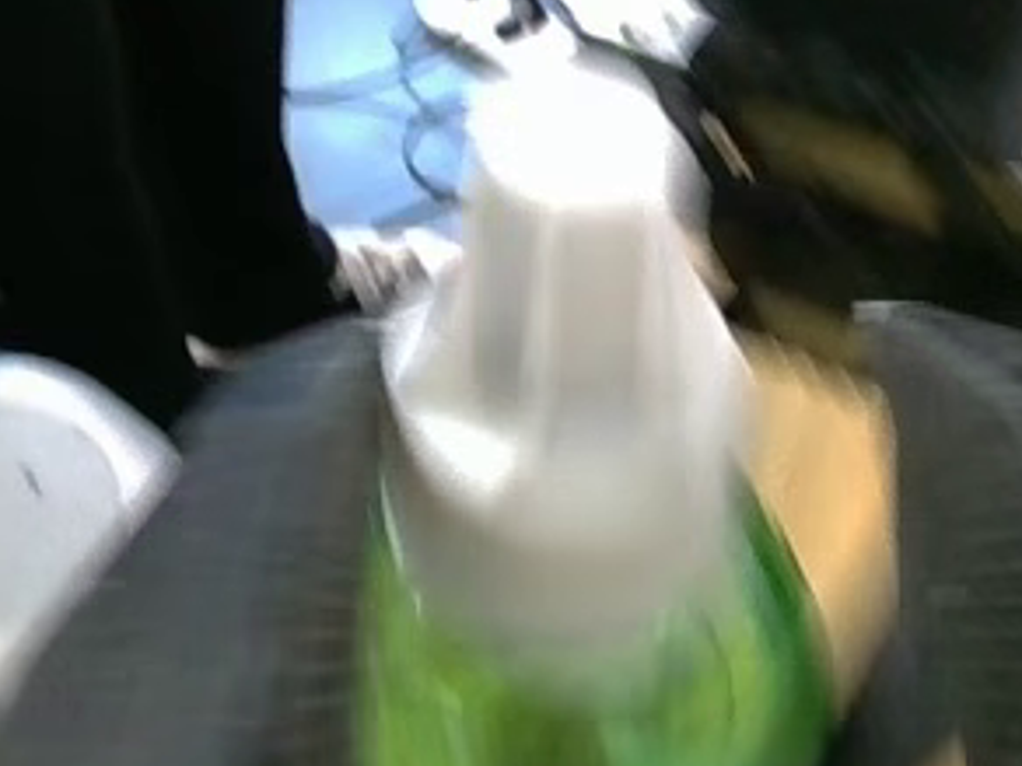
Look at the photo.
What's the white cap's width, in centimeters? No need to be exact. 2 cm
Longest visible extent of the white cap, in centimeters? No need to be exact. 4 cm
